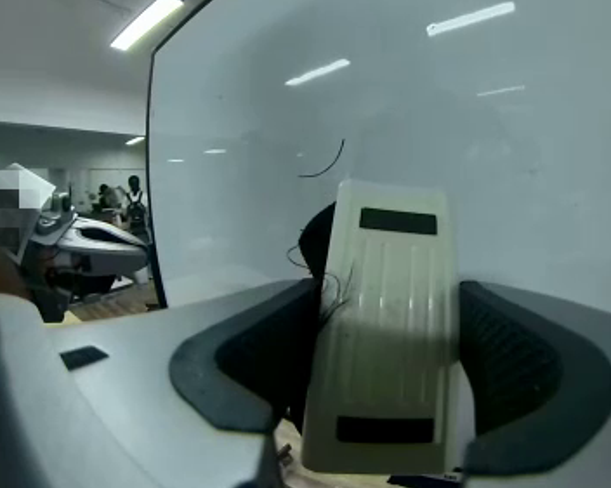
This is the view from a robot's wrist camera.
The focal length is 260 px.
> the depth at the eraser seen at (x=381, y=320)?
Depth: 9.5 cm.
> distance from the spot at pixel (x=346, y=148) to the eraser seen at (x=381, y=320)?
It's about 25.7 cm.
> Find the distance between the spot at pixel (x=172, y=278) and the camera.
Around 75.7 cm.
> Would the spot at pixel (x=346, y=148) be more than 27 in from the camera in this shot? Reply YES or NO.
NO
